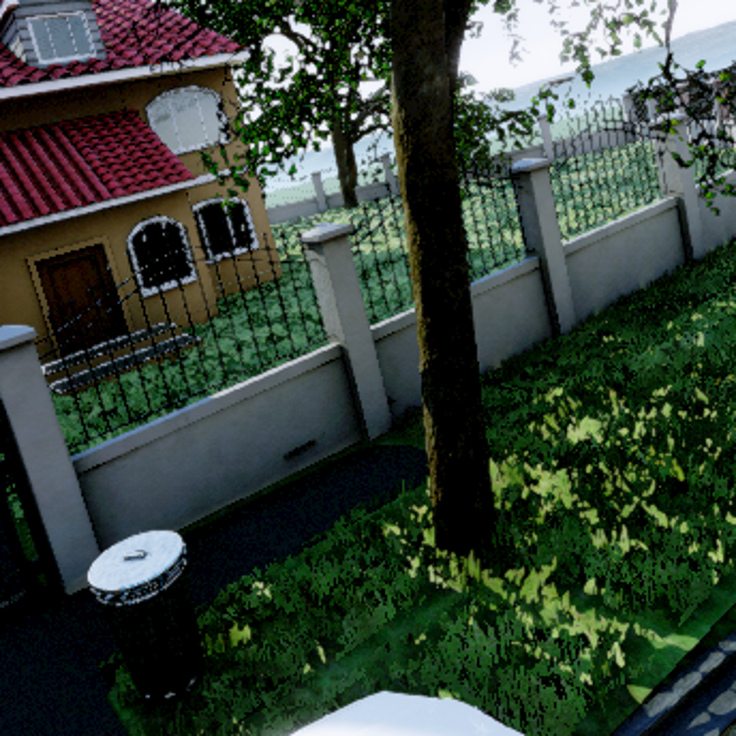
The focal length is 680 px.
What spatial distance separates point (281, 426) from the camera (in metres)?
7.70

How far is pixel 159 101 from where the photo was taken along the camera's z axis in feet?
53.6

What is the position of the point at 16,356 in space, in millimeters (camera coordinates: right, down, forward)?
(-3107, -104, 5676)

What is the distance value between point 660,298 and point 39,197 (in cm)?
1147

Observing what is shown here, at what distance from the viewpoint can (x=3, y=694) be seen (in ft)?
17.0

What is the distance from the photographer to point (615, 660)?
4802mm

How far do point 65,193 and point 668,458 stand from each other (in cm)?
1196

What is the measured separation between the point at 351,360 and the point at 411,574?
2909mm

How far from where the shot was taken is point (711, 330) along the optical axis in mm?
9061

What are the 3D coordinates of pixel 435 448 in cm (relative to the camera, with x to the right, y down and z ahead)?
(49, 60, 575)

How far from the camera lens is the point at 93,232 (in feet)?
44.9

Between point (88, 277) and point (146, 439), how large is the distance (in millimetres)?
8549

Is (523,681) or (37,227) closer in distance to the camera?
(523,681)

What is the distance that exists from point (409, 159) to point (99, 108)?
13.2m

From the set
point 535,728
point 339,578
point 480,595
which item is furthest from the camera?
point 339,578

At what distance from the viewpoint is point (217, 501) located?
7297mm

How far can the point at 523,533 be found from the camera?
19.3 ft

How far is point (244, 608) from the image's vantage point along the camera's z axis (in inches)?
225

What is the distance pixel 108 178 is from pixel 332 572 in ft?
36.9

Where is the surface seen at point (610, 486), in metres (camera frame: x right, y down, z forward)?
(1.98, 0.94, 6.35)

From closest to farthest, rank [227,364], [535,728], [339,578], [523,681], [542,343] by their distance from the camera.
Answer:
[535,728] → [523,681] → [339,578] → [542,343] → [227,364]

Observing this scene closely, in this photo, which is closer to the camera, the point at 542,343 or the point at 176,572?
the point at 176,572

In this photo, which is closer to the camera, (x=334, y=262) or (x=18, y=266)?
(x=334, y=262)
